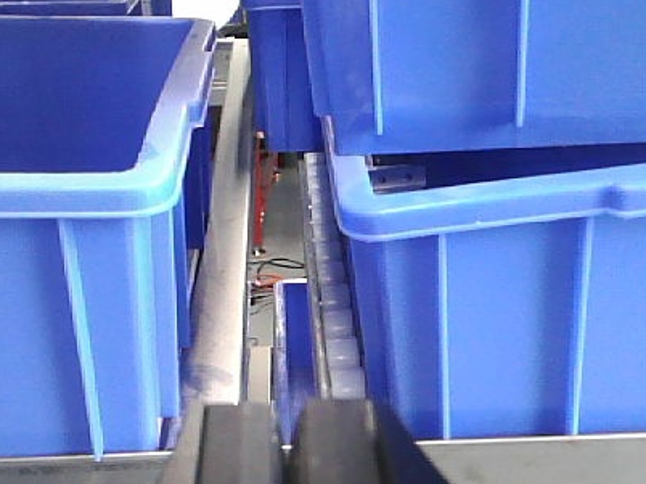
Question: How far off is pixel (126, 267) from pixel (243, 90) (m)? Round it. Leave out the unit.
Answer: 0.74

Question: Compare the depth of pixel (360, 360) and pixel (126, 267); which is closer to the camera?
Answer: pixel (126, 267)

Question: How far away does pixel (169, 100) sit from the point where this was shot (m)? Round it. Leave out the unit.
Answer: 0.43

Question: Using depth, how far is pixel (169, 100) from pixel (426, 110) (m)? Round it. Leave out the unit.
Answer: 0.14

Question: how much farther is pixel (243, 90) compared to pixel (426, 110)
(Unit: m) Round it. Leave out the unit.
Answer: 0.66

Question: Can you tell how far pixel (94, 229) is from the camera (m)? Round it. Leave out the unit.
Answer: 0.34

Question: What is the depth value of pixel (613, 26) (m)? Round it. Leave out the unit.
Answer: 0.37

